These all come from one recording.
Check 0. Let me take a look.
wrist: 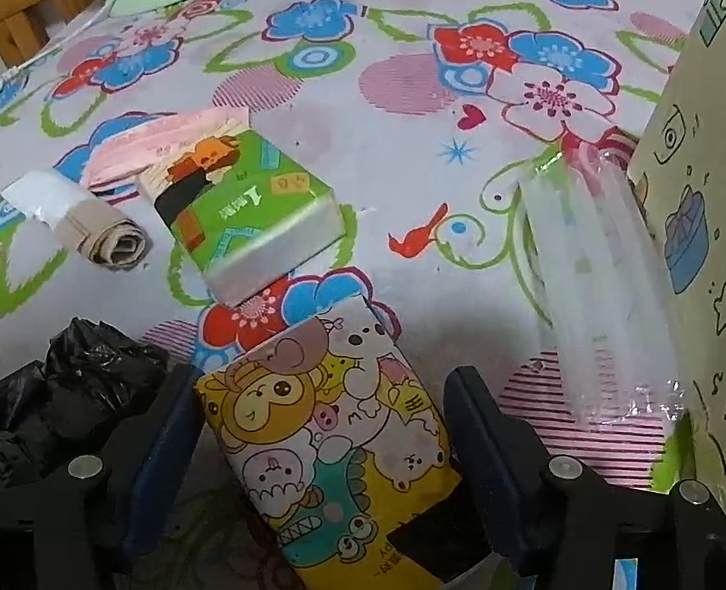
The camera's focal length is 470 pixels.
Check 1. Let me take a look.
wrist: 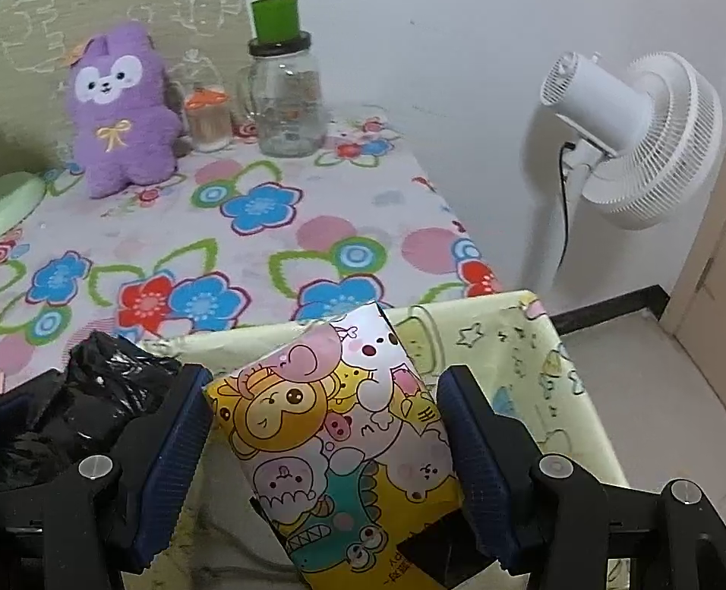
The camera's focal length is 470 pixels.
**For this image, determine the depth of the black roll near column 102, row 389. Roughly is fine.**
Measured from the camera, the black roll near column 102, row 389 is 11 cm away.

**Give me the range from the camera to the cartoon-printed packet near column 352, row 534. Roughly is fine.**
In camera coordinates, the cartoon-printed packet near column 352, row 534 has a depth of 9 cm.

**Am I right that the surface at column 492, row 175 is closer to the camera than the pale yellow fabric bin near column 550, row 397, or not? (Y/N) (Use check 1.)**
N

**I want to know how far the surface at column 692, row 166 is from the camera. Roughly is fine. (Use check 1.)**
The depth of the surface at column 692, row 166 is 49 cm.

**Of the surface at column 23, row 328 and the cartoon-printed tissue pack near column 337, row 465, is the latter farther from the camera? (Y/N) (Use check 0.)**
N

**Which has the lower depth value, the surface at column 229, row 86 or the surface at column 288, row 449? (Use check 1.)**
The surface at column 229, row 86 and the surface at column 288, row 449 differ in depth, and the closer of them is the surface at column 288, row 449.

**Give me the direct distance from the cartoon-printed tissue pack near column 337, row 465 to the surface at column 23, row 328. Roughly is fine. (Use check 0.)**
The distance of the cartoon-printed tissue pack near column 337, row 465 from the surface at column 23, row 328 is about 16 cm.

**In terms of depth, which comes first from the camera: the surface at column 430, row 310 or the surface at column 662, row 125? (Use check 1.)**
When the surface at column 430, row 310 and the surface at column 662, row 125 are compared by distance to the camera, the closer is the surface at column 430, row 310.

